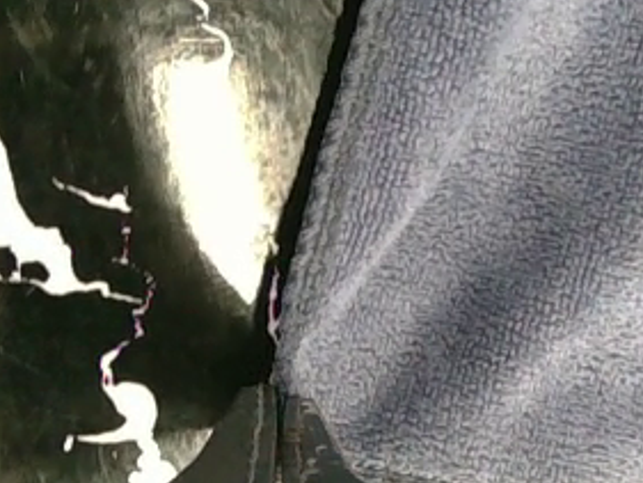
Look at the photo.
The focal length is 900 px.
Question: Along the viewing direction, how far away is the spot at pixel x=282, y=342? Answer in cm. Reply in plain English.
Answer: The spot at pixel x=282, y=342 sits 14.6 cm from the camera.

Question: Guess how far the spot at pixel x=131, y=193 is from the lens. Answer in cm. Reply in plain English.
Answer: The spot at pixel x=131, y=193 sits 13.4 cm from the camera.

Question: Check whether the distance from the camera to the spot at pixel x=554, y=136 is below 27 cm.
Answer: Yes.

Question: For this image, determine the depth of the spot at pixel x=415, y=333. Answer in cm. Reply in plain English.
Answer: Judging by eye, the spot at pixel x=415, y=333 is 15.4 cm from the camera.

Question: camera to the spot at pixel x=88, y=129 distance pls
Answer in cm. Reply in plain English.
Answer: Along the camera's viewing axis, the spot at pixel x=88, y=129 is 13.0 cm out.

